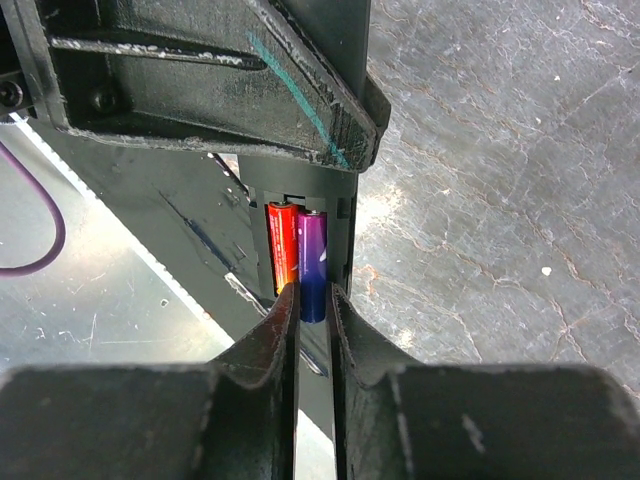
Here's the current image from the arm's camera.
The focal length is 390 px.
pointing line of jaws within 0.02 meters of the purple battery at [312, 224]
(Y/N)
N
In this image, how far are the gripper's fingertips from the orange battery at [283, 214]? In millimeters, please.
approx. 35 millimeters
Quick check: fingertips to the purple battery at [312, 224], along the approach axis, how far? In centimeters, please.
approx. 0.5 centimeters
